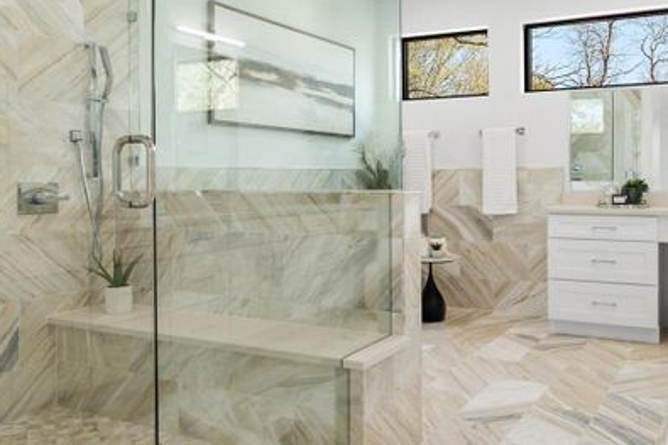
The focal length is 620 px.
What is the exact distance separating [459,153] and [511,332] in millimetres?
1541

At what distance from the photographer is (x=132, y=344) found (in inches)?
78.7

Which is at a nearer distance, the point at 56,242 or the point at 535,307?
the point at 56,242

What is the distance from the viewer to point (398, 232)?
2481 millimetres

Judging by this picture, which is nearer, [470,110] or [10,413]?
[10,413]

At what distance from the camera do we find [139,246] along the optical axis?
2069mm

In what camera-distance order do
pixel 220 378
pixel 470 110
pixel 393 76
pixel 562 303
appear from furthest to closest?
pixel 470 110
pixel 562 303
pixel 393 76
pixel 220 378

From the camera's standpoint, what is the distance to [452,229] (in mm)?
4847

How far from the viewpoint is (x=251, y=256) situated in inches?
75.6

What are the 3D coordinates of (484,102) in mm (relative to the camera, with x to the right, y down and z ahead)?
(1222, -965, 4722)

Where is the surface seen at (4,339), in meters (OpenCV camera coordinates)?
(-1.16, 0.41, 2.64)

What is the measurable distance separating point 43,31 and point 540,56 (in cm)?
330

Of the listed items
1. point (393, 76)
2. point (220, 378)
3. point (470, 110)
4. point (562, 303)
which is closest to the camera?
point (220, 378)

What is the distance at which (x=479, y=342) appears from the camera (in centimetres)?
386

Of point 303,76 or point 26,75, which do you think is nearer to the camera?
point 303,76

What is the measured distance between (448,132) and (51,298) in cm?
313

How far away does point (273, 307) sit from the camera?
198 centimetres

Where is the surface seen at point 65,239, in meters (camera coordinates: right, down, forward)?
(-1.02, 0.05, 2.79)

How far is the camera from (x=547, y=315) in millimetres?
4286

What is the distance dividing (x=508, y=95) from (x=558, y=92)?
42cm

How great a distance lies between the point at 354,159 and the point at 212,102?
69cm

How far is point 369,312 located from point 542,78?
296 centimetres

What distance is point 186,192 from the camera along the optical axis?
175 centimetres
